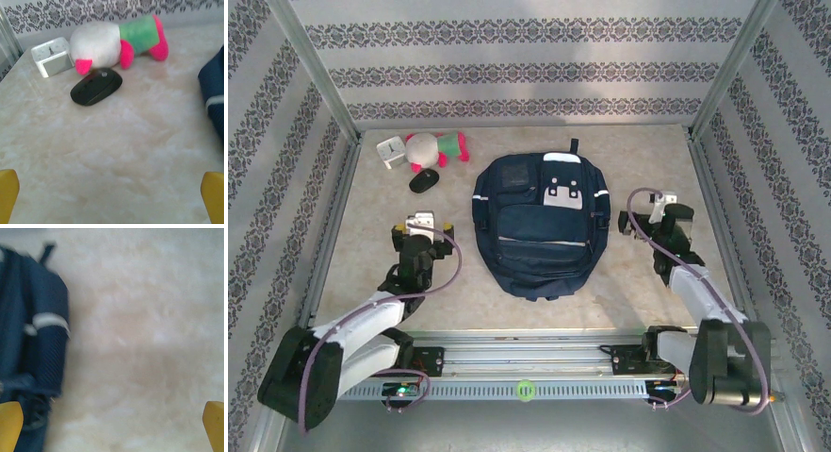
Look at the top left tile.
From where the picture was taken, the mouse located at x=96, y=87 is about 308 millimetres away.
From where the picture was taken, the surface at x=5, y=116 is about 324 millimetres away.
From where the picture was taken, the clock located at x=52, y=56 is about 374 millimetres away.
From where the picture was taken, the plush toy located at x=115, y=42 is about 343 millimetres away.
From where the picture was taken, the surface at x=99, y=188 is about 210 millimetres away.
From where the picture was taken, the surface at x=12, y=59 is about 538 millimetres away.
